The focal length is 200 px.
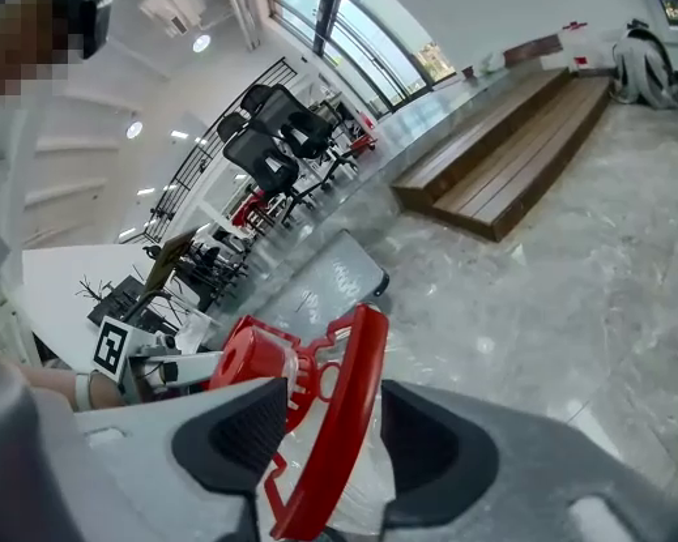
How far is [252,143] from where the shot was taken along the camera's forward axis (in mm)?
1610

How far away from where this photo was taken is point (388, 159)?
109.6 centimetres

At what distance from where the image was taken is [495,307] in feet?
1.524

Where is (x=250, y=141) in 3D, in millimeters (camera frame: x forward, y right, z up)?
(1590, -824, 1224)

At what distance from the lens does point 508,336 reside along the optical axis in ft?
1.290

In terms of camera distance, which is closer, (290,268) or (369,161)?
(290,268)

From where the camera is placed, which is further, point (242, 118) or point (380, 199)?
point (242, 118)

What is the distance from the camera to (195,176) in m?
5.421

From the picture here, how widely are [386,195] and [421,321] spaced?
79.7cm

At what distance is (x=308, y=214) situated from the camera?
1.674 meters

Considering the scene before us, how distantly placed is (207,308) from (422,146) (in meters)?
4.634

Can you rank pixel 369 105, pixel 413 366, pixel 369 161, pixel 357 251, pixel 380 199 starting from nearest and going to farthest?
pixel 413 366
pixel 357 251
pixel 380 199
pixel 369 161
pixel 369 105

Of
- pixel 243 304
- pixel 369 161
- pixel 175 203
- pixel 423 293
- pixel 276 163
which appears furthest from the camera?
pixel 175 203

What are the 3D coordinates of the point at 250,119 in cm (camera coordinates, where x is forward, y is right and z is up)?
(145.4, -78.7, 137.3)

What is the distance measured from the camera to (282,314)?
98.7 cm

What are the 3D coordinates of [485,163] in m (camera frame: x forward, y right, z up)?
(0.735, 0.672, 0.501)

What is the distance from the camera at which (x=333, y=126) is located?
164.6 cm

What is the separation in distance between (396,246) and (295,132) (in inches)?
56.38

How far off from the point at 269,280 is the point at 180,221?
6747mm

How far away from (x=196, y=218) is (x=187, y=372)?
789.1 centimetres

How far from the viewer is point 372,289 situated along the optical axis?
606 millimetres

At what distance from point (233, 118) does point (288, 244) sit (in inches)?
53.32

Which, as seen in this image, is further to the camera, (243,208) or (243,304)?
(243,208)
